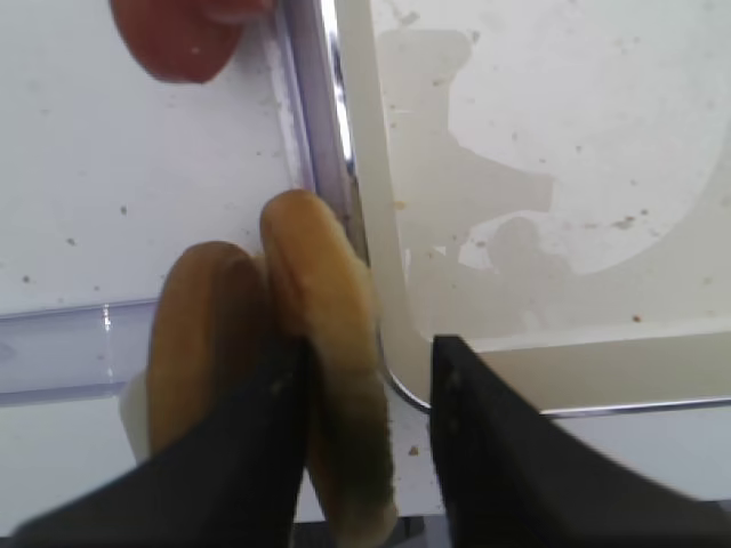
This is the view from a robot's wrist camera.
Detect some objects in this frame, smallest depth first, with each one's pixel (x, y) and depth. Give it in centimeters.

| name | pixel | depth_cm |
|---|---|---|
| red tomato | [174, 40] | 11.7 |
| beige tray | [545, 186] | 17.2 |

